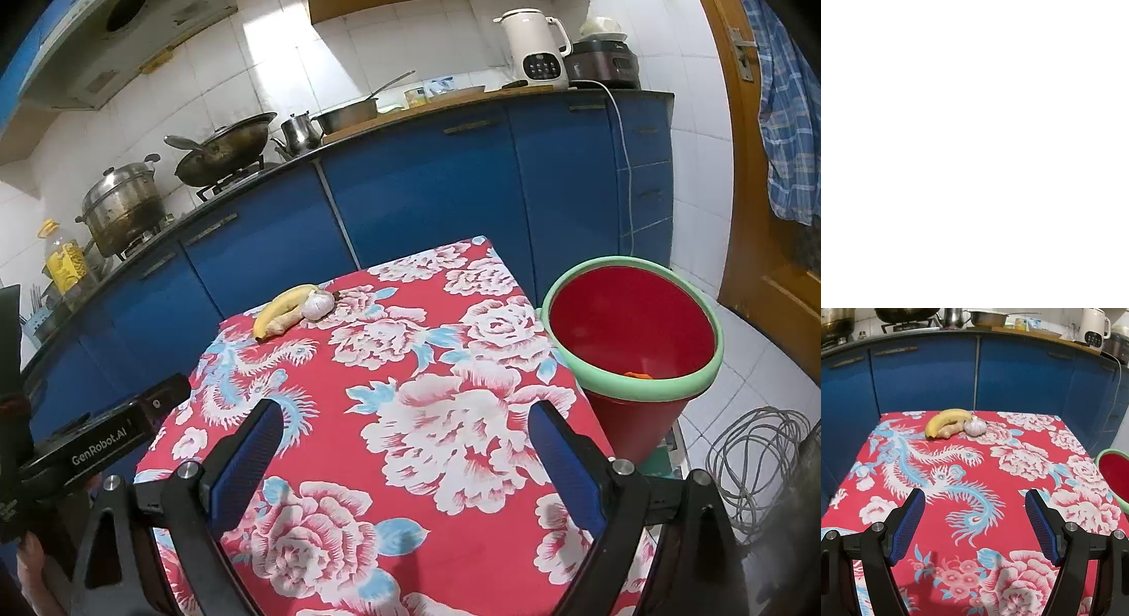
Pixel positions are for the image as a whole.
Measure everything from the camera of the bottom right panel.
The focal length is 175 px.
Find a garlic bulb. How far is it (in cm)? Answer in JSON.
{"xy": [975, 426], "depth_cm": 40.7}
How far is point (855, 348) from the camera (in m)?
0.421
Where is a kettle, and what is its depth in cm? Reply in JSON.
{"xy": [1092, 323], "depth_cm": 65.2}
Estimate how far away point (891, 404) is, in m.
0.588
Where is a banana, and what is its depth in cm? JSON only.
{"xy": [946, 419], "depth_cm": 44.1}
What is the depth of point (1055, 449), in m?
0.401
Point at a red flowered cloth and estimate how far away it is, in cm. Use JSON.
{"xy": [1008, 478], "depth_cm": 32.0}
